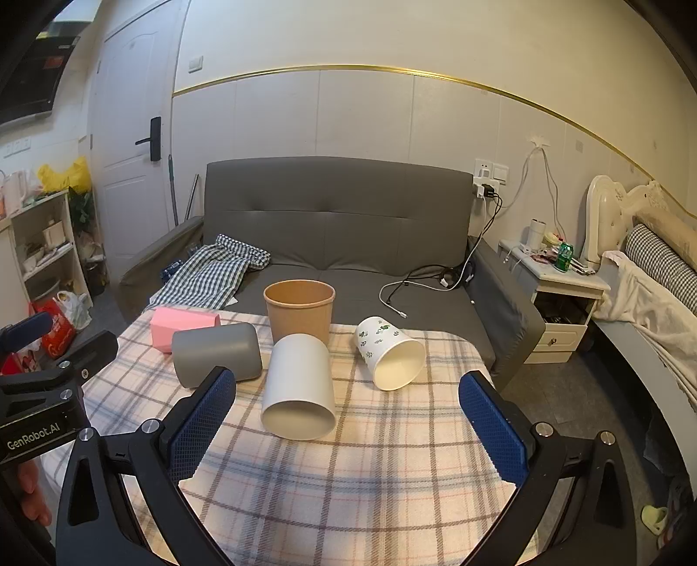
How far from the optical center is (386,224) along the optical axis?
39.98 inches

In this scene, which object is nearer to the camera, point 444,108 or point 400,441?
point 400,441

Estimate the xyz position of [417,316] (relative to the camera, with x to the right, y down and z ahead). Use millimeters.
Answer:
(217, 74, 817)

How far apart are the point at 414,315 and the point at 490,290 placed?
28.1 cm

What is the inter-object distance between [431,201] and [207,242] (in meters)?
0.99

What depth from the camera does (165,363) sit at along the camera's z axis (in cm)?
30.5

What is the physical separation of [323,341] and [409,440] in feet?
0.52

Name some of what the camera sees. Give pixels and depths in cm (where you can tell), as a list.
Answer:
- upright brown paper cup (299,308): 29.6 cm
- white cylindrical cup (299,388): 22.4 cm
- leaf-printed paper cup (390,353)
- checked bench (348,479): 20.6 cm
- grey cup (216,354): 26.6 cm

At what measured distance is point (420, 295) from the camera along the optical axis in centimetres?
92.8

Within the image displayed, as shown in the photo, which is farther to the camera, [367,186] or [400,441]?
[367,186]

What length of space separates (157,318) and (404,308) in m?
0.71

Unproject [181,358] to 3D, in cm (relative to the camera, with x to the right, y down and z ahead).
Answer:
(-18.2, 7.2, 24.7)

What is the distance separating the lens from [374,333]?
320 mm

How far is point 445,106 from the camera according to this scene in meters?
0.88

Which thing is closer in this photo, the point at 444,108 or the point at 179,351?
the point at 179,351

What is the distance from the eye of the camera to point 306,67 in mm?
841

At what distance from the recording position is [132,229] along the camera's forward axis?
127.7 cm

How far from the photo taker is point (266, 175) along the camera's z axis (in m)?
1.00
